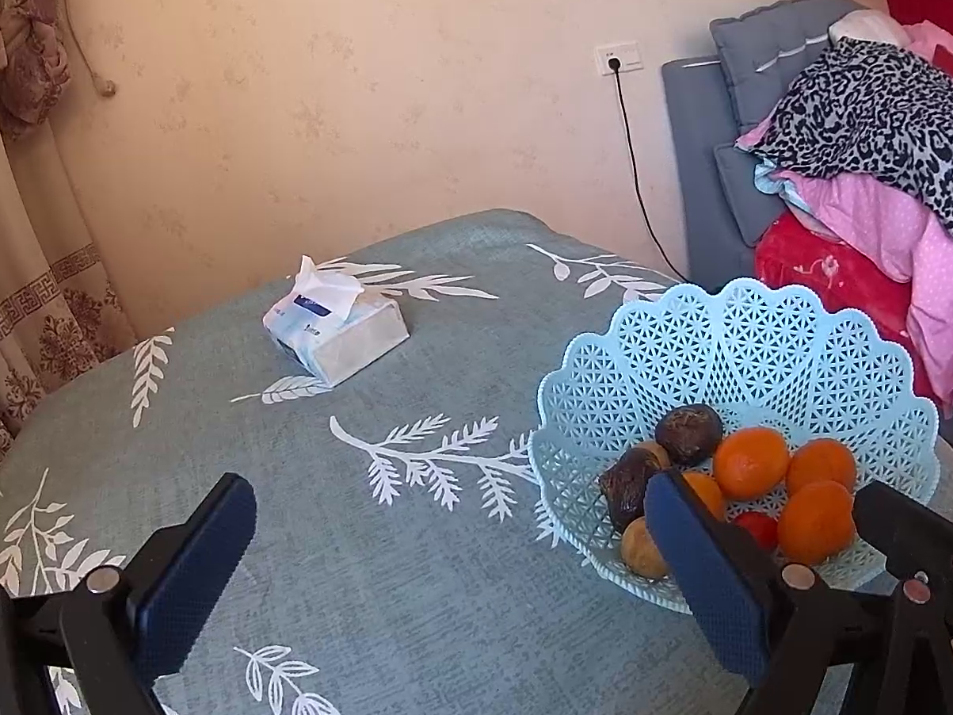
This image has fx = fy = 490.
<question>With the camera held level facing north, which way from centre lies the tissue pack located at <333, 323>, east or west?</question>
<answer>West.</answer>
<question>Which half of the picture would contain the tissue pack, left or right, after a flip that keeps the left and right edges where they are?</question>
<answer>Left.</answer>
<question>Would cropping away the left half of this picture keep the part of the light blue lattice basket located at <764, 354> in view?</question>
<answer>Yes.</answer>
